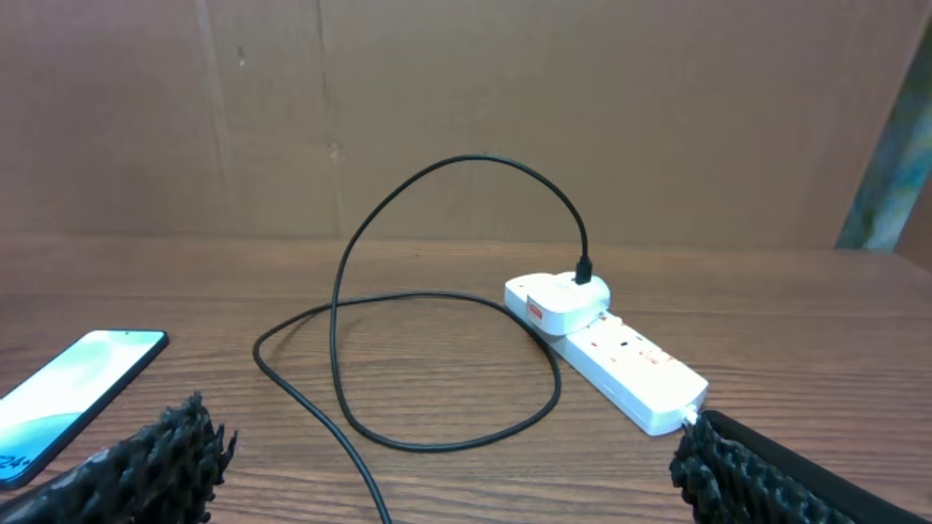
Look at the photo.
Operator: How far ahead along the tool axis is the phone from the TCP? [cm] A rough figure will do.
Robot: 19 centimeters
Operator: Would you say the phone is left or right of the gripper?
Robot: left
